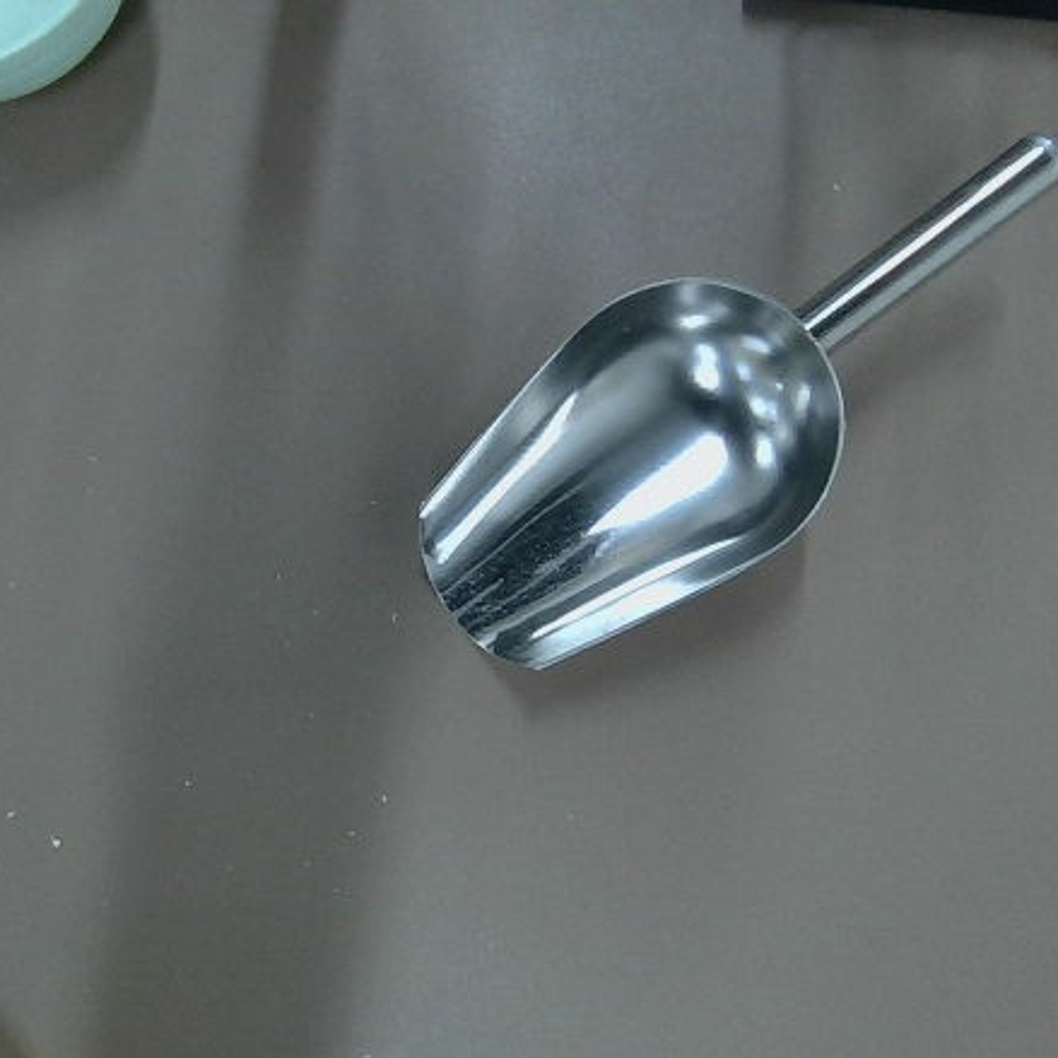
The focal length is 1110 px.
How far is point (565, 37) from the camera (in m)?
0.42
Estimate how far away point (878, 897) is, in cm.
37.4
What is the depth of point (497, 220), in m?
0.41
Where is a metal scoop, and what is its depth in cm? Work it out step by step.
Location: (666, 451)
Endpoints: (696, 280), (823, 498)
Span in the image = sqrt((823 - 696)^2 + (498 - 280)^2) = 252 px
Actual span ≈ 8.1 cm
Depth = focal length * actual span / span in the image = 1110 * 8.1 / 252 = 35.7 cm
